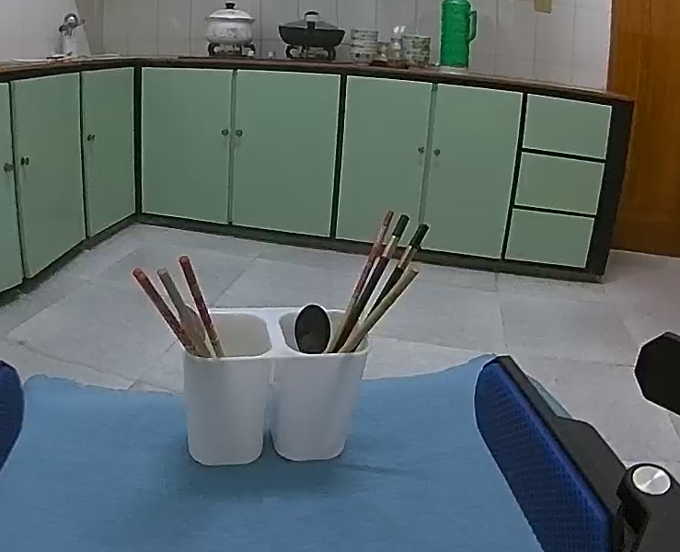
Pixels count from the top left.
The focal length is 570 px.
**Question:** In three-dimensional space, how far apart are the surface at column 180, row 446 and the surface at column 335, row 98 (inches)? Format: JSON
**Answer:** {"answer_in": 74.9}

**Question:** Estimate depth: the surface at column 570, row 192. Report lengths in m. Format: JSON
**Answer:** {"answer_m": 2.137}

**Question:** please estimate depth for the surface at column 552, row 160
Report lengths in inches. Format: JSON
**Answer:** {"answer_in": 82.9}

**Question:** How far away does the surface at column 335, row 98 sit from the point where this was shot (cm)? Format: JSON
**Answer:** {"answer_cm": 217.7}

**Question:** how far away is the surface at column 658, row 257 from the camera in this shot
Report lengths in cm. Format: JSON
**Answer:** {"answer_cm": 263.2}

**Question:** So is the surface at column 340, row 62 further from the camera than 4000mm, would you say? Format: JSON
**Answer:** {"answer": false}

